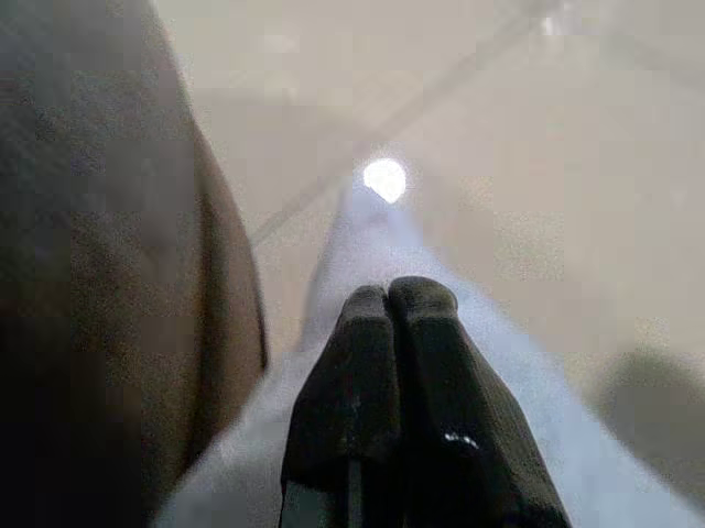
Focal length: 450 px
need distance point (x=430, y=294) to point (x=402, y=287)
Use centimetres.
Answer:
Somewhere around 0.7 centimetres.
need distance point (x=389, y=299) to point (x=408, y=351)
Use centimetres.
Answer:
Somewhere around 2.2 centimetres.
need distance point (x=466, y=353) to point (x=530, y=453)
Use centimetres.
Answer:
Somewhere around 1.6 centimetres.
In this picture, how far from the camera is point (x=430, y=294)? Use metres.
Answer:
It's 0.087 metres away.
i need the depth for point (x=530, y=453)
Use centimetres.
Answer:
That's 6.1 centimetres.
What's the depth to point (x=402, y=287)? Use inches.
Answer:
3.6 inches, roughly.
